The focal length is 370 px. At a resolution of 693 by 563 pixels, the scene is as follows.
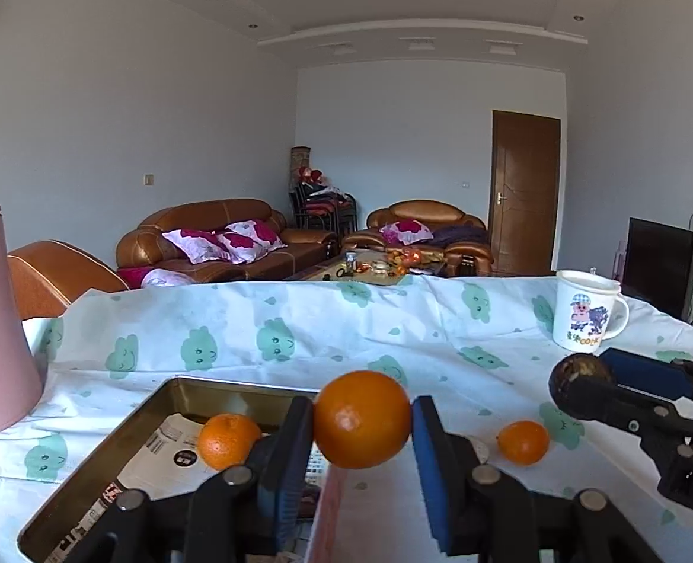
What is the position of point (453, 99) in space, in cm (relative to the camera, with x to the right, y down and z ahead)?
(130.0, -230.7, 398.7)

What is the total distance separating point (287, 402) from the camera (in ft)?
0.849

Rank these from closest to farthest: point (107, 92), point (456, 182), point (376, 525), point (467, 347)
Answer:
point (376, 525), point (467, 347), point (107, 92), point (456, 182)

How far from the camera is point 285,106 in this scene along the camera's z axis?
4.378 meters

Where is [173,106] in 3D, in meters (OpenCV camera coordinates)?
(-1.518, -1.566, 2.675)

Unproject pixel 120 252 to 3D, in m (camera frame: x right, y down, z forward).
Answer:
(-1.661, -0.251, 2.296)

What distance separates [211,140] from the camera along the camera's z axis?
321.2 centimetres

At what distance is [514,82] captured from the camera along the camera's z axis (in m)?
3.695

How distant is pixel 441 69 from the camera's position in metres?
3.935

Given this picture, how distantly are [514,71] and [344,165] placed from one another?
2.584 meters

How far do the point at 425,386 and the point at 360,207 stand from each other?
4.401 metres

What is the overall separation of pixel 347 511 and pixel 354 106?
15.903 ft

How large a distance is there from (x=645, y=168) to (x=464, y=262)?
190.8 cm

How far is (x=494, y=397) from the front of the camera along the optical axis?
12.21 inches

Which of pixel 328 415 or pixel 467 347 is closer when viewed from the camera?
pixel 328 415

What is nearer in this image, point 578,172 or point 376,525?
point 376,525

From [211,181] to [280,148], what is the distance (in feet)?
4.575

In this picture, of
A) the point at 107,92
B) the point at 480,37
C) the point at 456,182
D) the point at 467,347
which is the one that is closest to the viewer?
the point at 467,347

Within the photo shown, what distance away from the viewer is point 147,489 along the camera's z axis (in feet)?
0.618

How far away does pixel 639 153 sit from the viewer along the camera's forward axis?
188.2 centimetres

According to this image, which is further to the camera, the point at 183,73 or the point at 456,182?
the point at 456,182

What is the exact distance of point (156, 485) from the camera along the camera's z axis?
196 mm

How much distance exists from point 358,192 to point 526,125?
2327 mm
